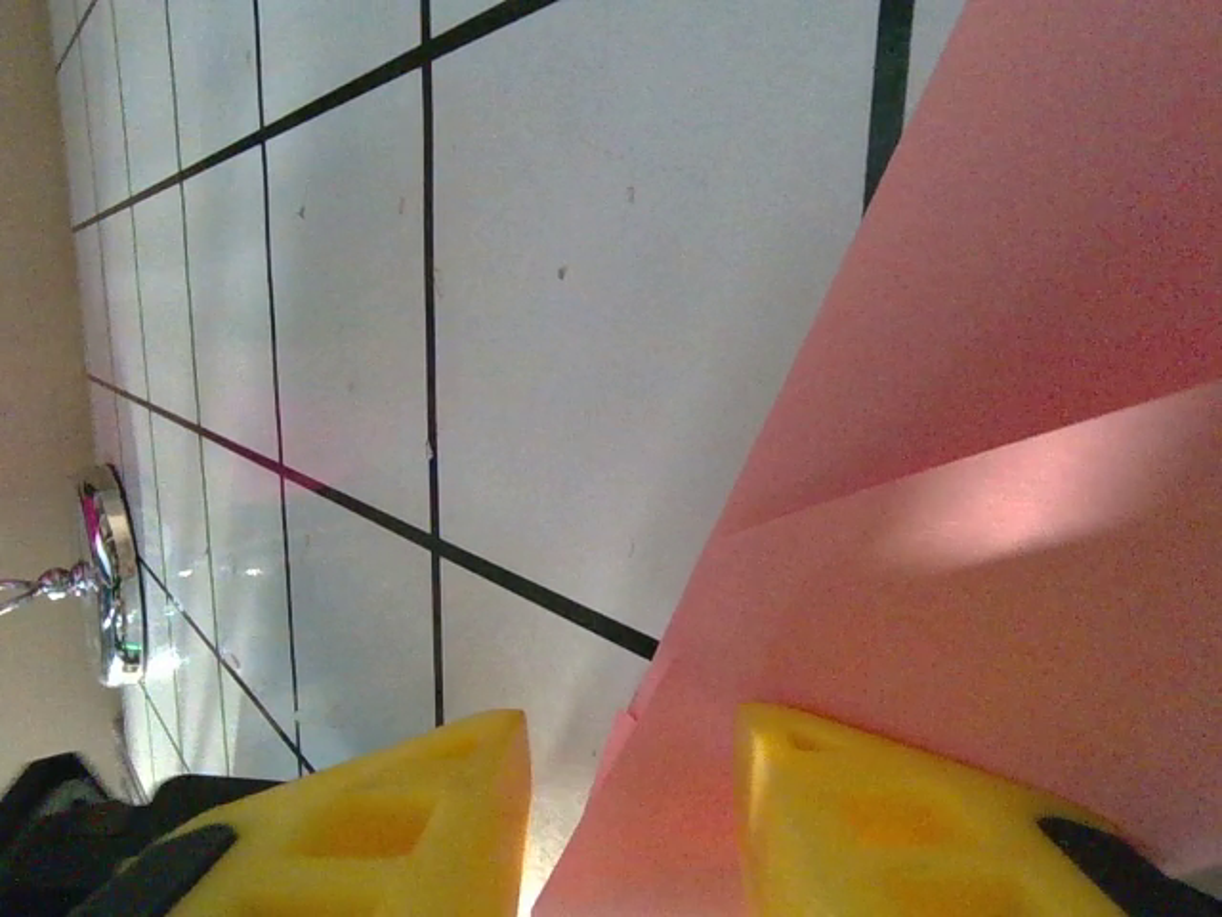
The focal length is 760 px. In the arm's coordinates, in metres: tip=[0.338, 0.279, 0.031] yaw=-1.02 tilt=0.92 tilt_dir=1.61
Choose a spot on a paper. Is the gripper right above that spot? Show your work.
Paper: at (993, 480)
Where the gripper would land: (695, 717)
Gap right in the picture ≈ 0.038 m
Gap up in the picture ≈ 0.034 m
Picture right, in the arm's axes = (cos(yaw), sin(yaw)) = (cos(-1.02), sin(-1.02)) = (0.523, -0.852)
Picture up, in the arm's axes = (-sin(yaw), cos(yaw)) = (0.852, 0.523)
Move = gap right × picture right + gap up × picture up = 0.038 × (0.523, -0.852) + 0.034 × (0.852, 0.523) = (0.049, -0.015) m
New position = tip + move = (0.338, 0.279) + (0.049, -0.015) = (0.387, 0.264) m
Distance to move = √(0.049² + (-0.015)²) = 0.051 m
Lined up (within 0.02 m)? 0.051 ≥ 0.02, so no
